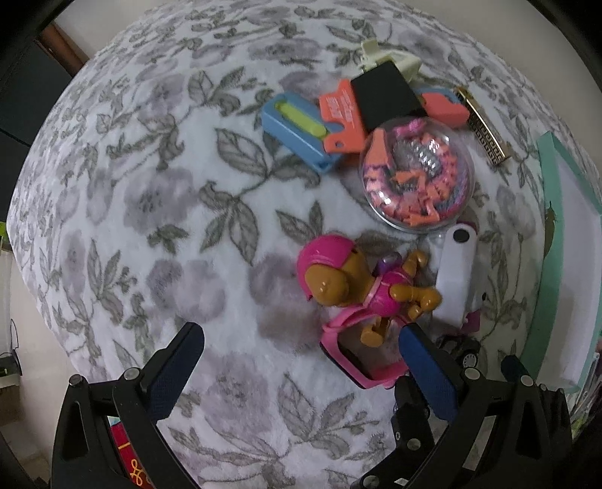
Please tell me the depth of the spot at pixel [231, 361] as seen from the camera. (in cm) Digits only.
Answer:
16.4
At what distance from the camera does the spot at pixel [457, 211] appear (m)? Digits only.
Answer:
0.131
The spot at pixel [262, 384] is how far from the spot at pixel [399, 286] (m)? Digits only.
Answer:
0.127
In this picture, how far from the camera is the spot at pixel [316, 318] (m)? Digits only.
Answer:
0.166
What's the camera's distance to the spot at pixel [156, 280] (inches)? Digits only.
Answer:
6.7
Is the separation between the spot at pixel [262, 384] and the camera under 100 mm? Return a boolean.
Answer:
false
